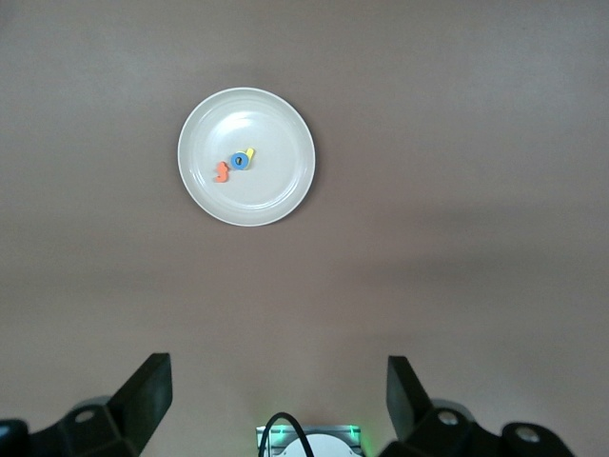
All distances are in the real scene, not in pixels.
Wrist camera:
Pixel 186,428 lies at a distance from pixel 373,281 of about 456mm.
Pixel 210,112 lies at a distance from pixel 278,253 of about 236mm.
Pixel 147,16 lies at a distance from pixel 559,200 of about 665mm.
